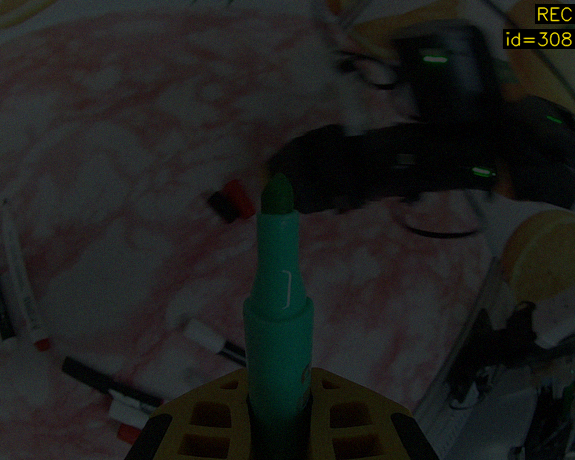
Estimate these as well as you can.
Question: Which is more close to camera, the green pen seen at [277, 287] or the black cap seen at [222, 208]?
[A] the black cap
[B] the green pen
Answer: B

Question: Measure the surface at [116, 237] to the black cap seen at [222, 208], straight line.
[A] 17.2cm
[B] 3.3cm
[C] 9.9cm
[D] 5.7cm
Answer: C

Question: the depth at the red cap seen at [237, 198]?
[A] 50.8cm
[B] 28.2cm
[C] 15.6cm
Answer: B

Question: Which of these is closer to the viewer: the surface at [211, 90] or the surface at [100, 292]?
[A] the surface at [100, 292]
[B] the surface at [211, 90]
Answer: A

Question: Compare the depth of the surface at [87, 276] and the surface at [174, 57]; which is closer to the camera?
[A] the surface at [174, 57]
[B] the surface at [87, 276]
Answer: B

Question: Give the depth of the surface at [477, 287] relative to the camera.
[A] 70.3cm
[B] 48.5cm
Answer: B

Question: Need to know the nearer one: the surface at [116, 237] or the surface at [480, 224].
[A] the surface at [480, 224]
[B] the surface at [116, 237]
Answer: B

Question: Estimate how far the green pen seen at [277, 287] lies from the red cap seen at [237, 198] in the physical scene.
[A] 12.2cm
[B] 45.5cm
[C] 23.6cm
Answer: C

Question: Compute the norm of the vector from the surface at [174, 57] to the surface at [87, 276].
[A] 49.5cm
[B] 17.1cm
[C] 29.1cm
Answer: C

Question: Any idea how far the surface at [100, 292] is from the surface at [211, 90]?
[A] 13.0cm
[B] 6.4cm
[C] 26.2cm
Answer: C

